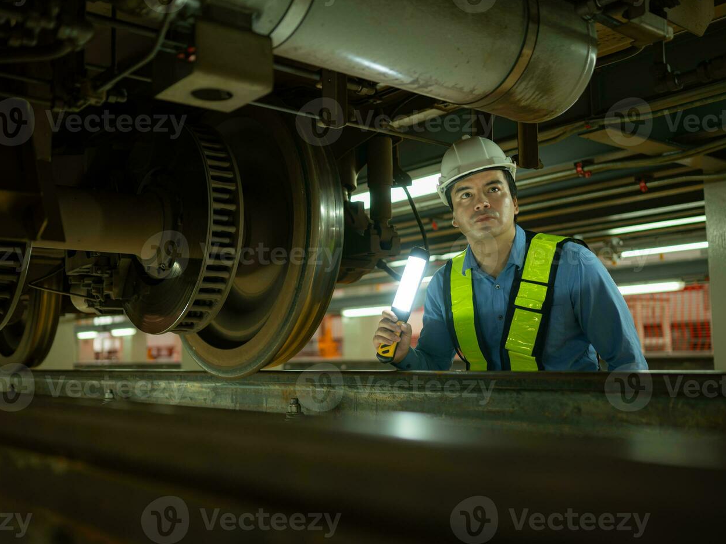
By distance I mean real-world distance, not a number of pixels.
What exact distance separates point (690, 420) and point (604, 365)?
811 cm

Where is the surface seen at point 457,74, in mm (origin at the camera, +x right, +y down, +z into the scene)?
(195, -408, 1365)

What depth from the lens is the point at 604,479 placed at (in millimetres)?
1088

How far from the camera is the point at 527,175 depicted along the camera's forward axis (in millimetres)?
4397

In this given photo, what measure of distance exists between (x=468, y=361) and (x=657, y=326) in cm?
1055

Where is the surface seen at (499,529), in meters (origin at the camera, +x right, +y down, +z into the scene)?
(0.23, 0.43, 1.10)

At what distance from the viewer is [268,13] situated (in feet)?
3.77

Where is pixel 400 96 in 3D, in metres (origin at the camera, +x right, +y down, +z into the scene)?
(0.13, -0.58, 2.20)

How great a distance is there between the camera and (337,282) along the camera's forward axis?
2.21 metres

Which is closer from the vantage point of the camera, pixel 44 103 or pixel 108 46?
pixel 44 103

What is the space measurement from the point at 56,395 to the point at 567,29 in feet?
9.00

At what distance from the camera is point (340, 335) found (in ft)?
55.7

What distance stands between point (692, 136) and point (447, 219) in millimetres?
2054

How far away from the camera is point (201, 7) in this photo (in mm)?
1095

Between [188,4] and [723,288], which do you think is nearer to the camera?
[188,4]

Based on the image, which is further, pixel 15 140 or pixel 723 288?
pixel 723 288

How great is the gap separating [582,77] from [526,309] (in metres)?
1.10

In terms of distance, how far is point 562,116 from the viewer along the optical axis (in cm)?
345

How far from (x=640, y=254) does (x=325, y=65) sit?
672cm

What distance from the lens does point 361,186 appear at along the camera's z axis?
166 inches

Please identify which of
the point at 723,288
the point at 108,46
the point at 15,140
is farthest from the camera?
the point at 723,288

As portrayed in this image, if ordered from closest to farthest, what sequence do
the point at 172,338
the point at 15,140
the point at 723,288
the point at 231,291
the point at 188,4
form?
1. the point at 188,4
2. the point at 15,140
3. the point at 231,291
4. the point at 723,288
5. the point at 172,338

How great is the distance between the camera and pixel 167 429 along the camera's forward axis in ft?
5.67
